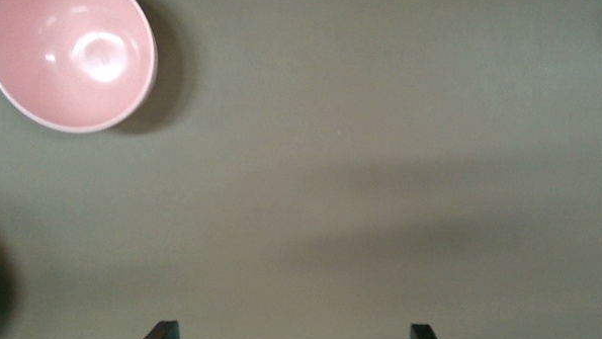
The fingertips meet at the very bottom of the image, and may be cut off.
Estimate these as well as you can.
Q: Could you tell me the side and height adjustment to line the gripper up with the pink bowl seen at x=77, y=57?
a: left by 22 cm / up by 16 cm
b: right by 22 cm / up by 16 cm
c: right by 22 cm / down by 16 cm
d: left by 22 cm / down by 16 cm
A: a
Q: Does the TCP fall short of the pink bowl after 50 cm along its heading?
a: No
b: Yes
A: a
